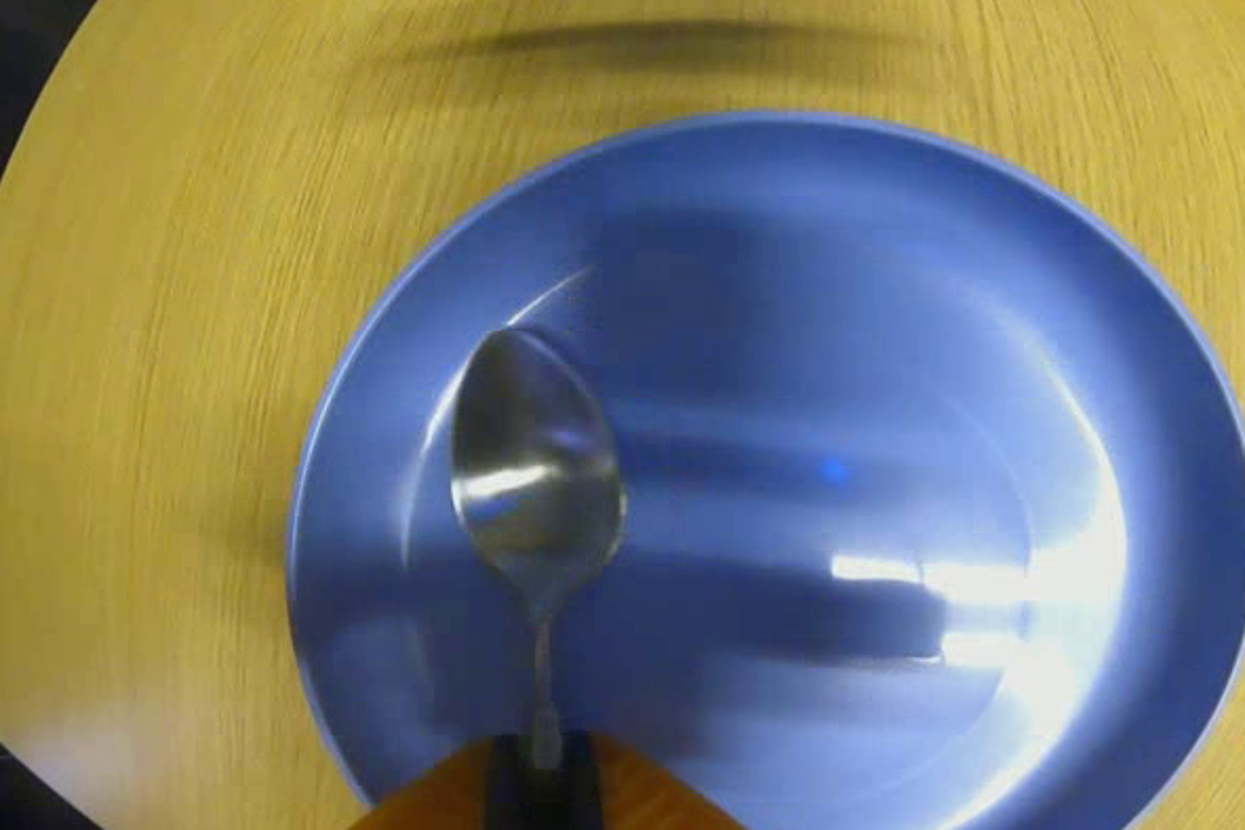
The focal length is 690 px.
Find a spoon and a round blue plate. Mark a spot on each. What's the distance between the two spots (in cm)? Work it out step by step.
Spoon: pixel (540, 498), depth: about 14.7 cm
Round blue plate: pixel (904, 630), depth: about 13.2 cm
Gap across the image: about 8.5 cm
Depth gap = 14.7 - 13.2 = 1.5 cm
Distance = sqrt(gap across the image^2 + depth gap^2) = sqrt(8.5^2 + 1.5^2) = 8.6 cm
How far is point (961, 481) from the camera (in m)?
0.127
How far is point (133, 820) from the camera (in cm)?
22.8
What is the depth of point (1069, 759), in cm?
11.2
